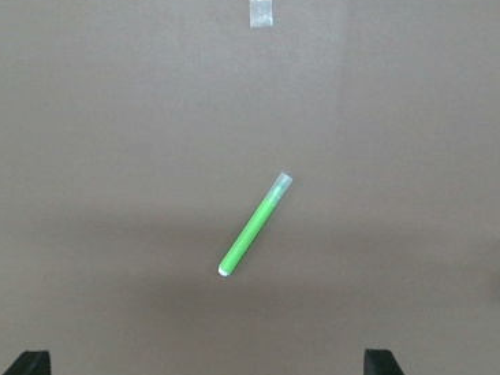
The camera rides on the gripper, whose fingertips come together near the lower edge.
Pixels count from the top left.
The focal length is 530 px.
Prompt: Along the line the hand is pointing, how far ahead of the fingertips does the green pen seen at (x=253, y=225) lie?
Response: 16.1 in.

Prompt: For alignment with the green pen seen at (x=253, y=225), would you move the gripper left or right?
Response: Right.

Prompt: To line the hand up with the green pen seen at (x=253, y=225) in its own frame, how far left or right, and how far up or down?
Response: Right by 0.9 in, then down by 1.7 in.

